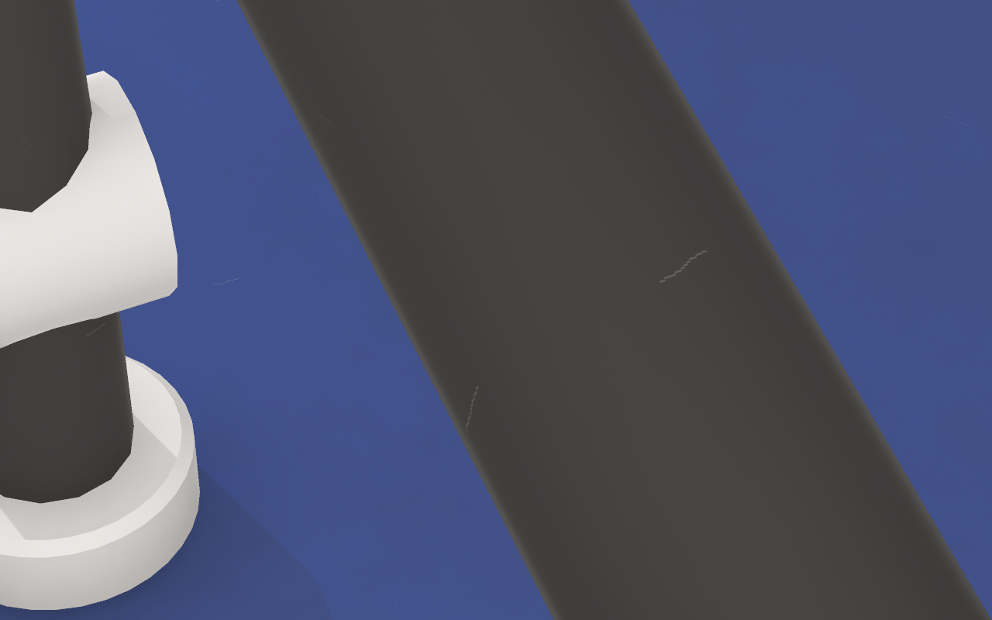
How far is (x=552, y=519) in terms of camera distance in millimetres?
389

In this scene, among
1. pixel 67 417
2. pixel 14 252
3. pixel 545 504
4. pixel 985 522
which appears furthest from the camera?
pixel 985 522

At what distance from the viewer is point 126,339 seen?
98.7 centimetres

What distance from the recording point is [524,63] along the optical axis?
1.331 ft

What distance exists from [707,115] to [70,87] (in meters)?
0.359

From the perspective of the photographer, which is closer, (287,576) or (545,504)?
(545,504)

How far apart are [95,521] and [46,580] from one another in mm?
26

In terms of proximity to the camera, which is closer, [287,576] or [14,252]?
[14,252]

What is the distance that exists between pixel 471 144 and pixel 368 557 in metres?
0.526

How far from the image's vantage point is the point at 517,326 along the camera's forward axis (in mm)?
393

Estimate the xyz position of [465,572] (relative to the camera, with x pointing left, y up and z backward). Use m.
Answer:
(0.010, -0.089, -0.911)

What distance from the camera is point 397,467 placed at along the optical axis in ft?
3.097

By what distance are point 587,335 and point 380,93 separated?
5.4cm

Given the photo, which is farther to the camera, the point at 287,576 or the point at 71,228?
the point at 287,576

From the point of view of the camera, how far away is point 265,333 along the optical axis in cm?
99.0

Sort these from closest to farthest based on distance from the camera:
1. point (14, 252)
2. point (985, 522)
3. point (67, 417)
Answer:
point (14, 252), point (67, 417), point (985, 522)

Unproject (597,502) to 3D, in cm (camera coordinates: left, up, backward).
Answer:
(-1.5, -2.7, -38.3)

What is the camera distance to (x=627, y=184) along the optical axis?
39.8 centimetres

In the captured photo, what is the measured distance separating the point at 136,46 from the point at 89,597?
0.296 meters

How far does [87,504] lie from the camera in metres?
0.884

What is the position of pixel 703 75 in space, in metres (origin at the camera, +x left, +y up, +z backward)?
(-0.085, 0.096, -1.097)

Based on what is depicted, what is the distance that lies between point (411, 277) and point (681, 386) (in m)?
0.051

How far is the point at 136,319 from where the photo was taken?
994 mm
